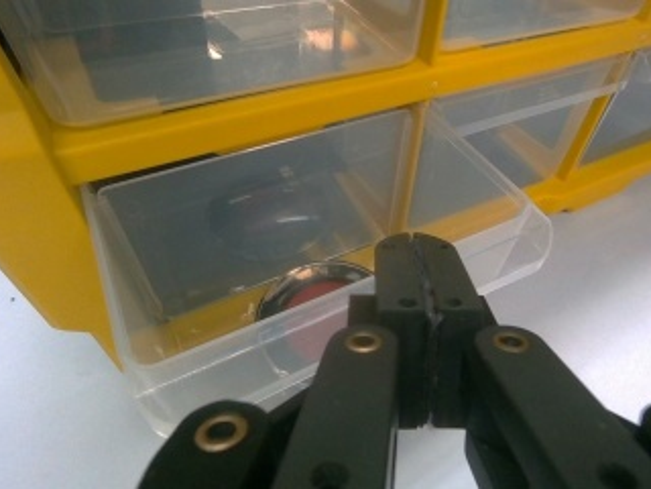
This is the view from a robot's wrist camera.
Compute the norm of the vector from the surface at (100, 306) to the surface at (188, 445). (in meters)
0.107
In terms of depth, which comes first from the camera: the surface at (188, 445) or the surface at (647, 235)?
surface at (188, 445)
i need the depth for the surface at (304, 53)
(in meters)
0.140
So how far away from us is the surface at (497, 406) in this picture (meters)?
0.064
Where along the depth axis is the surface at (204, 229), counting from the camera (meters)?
0.168
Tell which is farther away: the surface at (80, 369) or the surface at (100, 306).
surface at (80, 369)
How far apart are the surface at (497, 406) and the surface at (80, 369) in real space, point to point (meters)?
0.198
